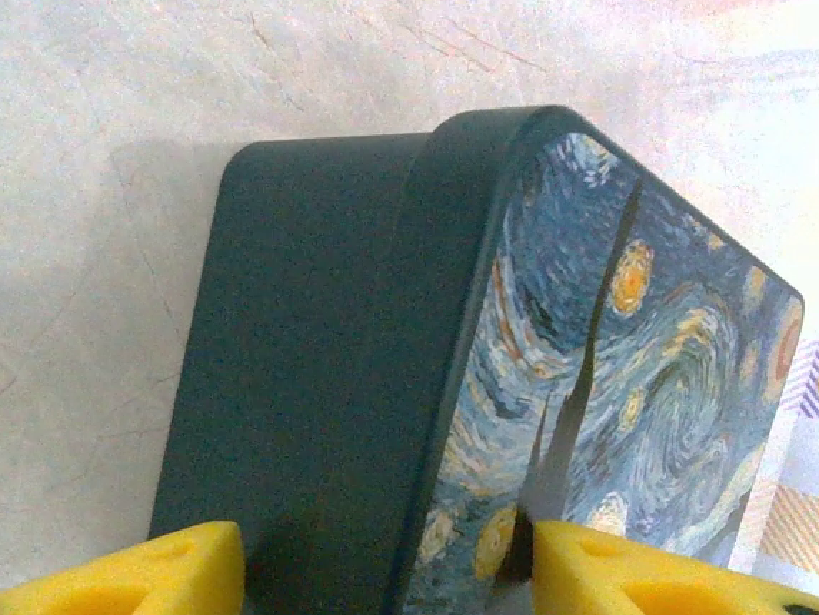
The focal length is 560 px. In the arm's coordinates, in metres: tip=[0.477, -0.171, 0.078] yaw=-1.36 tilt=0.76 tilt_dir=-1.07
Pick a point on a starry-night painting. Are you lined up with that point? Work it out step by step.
Starry-night painting: at (635, 342)
Going straight down, the gripper lands at: (382, 550)
Offset right in the picture ≈ 0.043 m
Offset up in the picture ≈ 0.032 m
Picture right, in the arm's axes = (cos(yaw), sin(yaw)) = (cos(-1.36), sin(-1.36)) = (0.209, -0.978)
Picture up, in the arm's axes = (-sin(yaw), cos(yaw)) = (0.978, 0.209)
Move = offset right · picture right + offset up · picture up = 0.043 · (0.209, -0.978) + 0.032 · (0.978, 0.209) = (0.040, -0.035) m
Goal = tip + move = (0.477, -0.171) + (0.040, -0.035) = (0.517, -0.206) m
Length of the move = √(0.040² + (-0.035)²) = 0.053 m
Lined up (within 0.02 m)? 0.053 ≥ 0.02, so no
